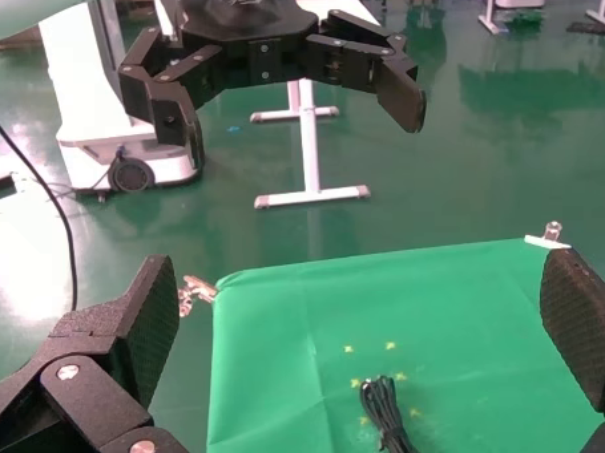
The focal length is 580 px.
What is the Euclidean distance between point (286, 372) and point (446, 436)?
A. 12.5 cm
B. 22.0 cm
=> B
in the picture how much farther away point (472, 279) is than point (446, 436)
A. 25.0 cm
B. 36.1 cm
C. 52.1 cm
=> A
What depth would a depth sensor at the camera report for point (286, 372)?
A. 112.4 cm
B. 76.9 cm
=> B
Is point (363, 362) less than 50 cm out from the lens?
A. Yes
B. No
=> B
